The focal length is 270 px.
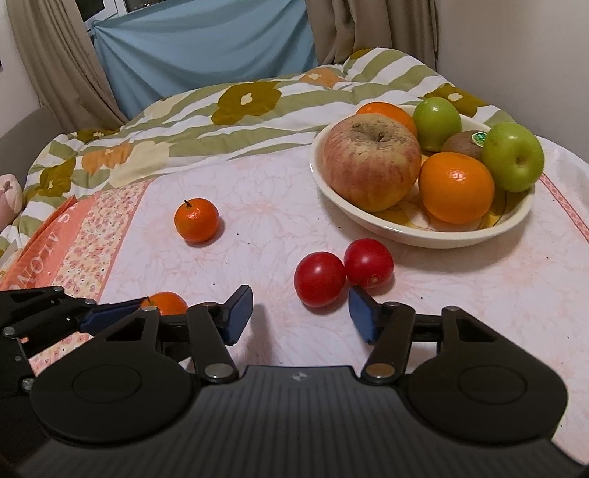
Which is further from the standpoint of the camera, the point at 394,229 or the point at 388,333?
the point at 394,229

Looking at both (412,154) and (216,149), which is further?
(216,149)

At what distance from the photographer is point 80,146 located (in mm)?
951

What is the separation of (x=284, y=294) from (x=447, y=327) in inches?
4.65

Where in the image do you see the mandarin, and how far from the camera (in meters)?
(166, 302), 0.141 meters

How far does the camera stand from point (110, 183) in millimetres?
734

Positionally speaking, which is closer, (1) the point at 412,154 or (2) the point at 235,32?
(1) the point at 412,154

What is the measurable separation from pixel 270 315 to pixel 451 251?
0.13 meters

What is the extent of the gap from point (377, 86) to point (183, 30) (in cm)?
106.0

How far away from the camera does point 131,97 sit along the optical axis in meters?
1.25

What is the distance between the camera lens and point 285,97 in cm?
77.6

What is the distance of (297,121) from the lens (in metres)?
0.73

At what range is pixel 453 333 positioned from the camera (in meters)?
0.07

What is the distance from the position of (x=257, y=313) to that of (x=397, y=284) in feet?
0.30

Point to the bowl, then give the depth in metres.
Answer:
(423,235), 0.146 metres

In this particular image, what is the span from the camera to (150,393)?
44 millimetres

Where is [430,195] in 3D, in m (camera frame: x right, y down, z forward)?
(0.090, -0.021, 0.171)

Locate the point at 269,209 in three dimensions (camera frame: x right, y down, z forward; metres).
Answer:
(-0.024, -0.015, 0.238)

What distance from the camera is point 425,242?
0.516 ft
